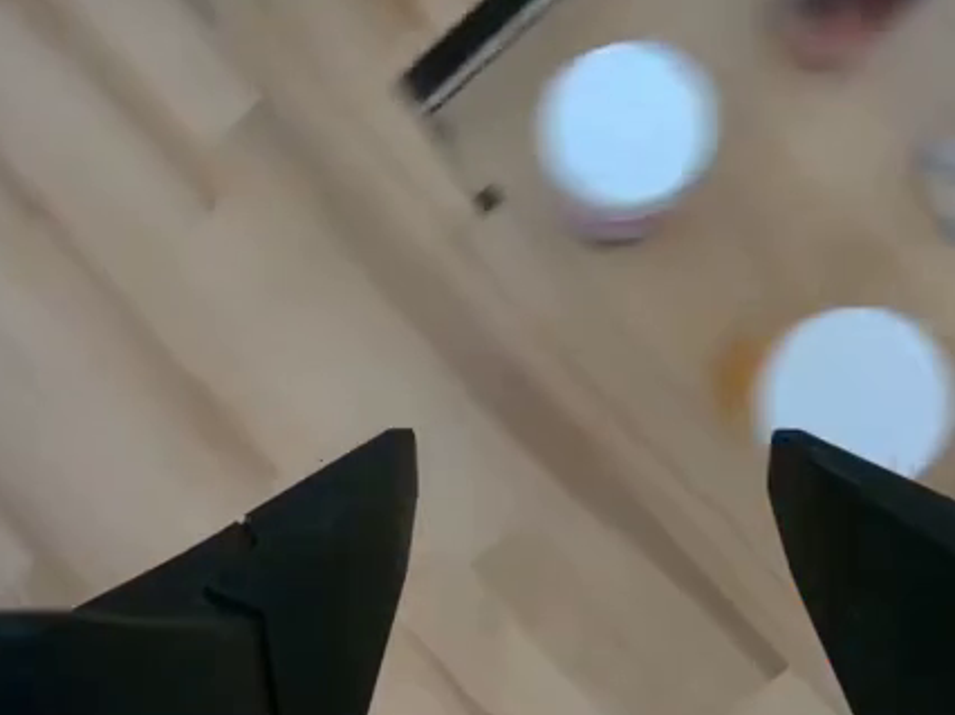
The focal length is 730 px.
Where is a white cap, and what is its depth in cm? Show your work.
Location: (631, 99)
Endpoints: (627, 43), (627, 209)
Apparent size = 209 − 43 = 166 px
Physical size ≈ 3.9 cm
Distance = focal length × physical size ÷ apparent size = 730 × 3.9 ÷ 166 = 17.2 cm
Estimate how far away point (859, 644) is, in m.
0.083
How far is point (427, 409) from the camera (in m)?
0.396
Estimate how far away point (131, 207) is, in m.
0.411
